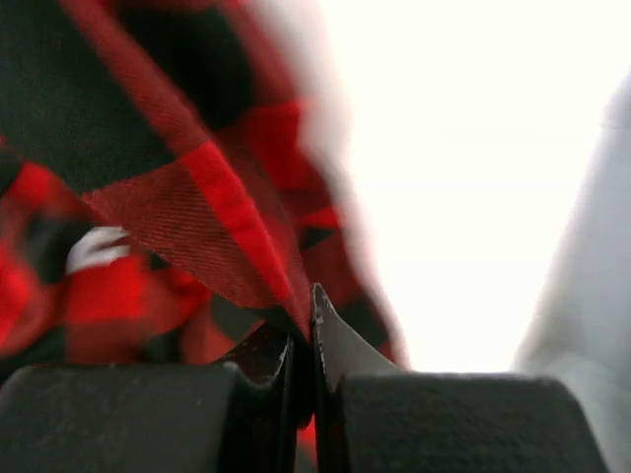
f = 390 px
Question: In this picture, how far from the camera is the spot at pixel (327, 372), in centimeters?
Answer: 7.2

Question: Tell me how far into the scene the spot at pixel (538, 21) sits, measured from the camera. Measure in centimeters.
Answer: 22.4

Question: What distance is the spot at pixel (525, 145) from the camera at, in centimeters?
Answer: 23.0

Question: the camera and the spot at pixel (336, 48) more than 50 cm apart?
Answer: nope

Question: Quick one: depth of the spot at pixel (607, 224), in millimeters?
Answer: 226

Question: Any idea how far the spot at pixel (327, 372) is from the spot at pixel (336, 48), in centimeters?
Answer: 21.4

